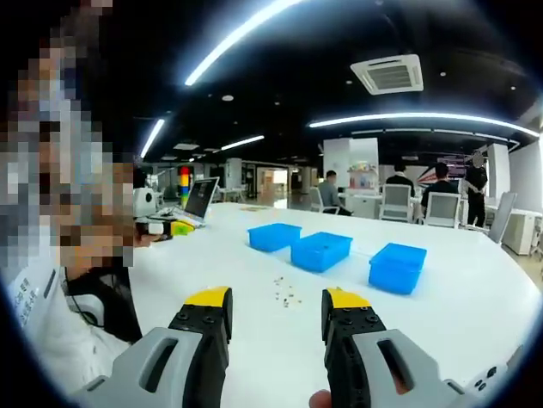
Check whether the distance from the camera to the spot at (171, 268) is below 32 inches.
Yep.
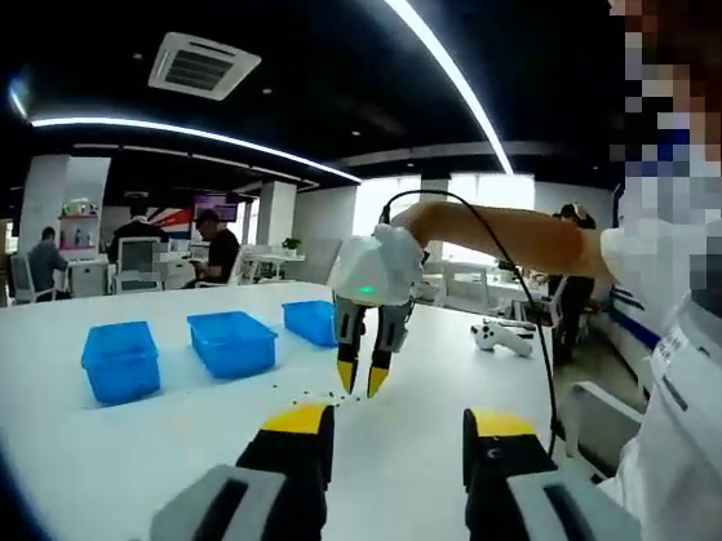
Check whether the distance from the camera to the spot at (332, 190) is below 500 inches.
Yep.
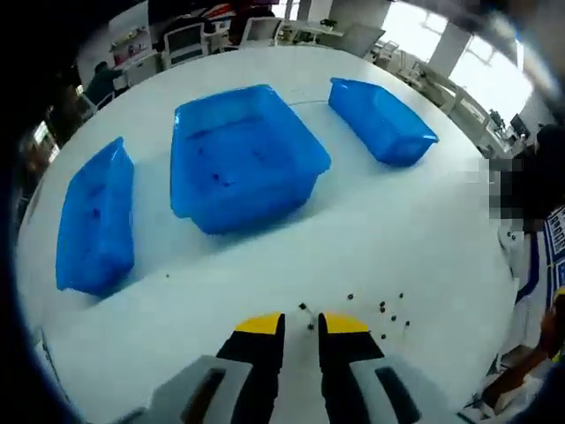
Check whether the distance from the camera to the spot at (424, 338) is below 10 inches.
Yep.
